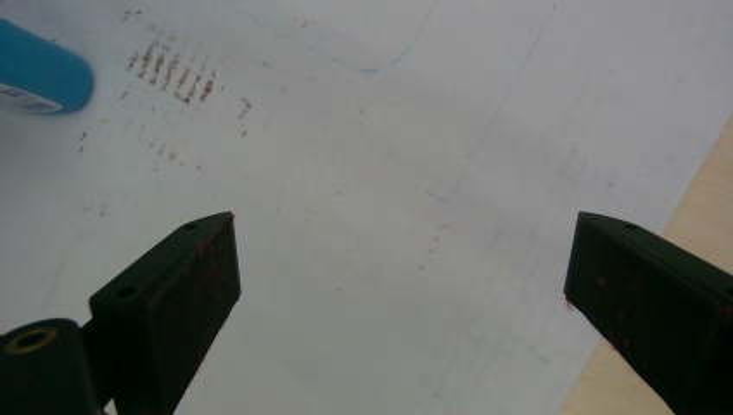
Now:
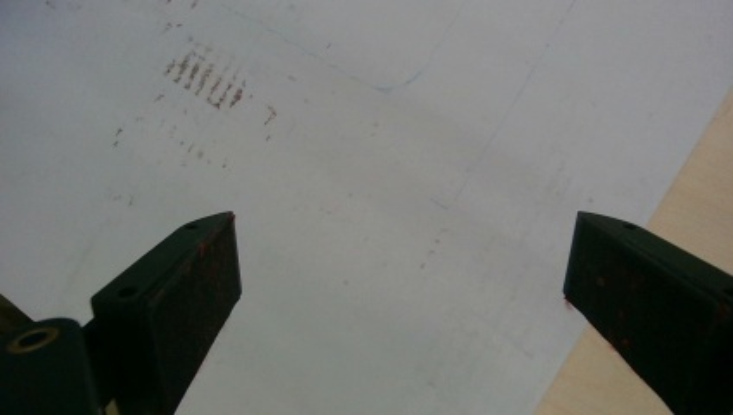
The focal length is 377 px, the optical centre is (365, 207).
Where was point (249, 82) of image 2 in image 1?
[220, 71]
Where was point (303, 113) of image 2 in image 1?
[281, 103]
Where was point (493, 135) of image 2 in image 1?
[495, 116]
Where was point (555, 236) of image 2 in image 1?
[570, 226]
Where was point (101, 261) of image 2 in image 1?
[76, 278]
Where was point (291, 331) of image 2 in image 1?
[282, 344]
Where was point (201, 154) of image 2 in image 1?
[173, 156]
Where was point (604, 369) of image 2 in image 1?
[629, 372]
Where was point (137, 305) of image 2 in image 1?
on the gripper
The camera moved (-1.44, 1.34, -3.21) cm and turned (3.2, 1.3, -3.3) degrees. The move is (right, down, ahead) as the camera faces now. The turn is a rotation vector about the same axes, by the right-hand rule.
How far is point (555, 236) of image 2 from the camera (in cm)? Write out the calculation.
Match in image 1: (570, 226)
Lens distortion: small
Corrected for the turn = (570, 226) rotated by (-3.2, -1.3, 3.3) degrees = (558, 258)
Shift in y = 258 - 236 = 22 px
Pixels from centre = 258 - 207 = 51 px
Depth = (focal length * move down - pixels from centre * move ahead) / shift = (377 * 1.34 - 51 * (-3.21)) / 22 = (505.18 - (-163.71)) / 22 = 668.89 / 22 = 30.4 cm
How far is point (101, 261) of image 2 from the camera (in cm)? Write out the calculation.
Match in image 1: (76, 278)
Lens distortion: small
Corrected for the turn = (76, 278) rotated by (-3.2, -1.3, 3.3) degrees = (54, 284)
Shift in x = 54 - 101 = -47 px
Pixels from centre = 54 - 365 = -311 px
Depth = (focal length * move right - pixels from centre * move ahead) / shift = (377 * (-1.44) - (-311) * (-3.21)) / (-47) = (-542.88 - 998.31) / (-47) = -1541.19 / (-47) = 32.8 cm
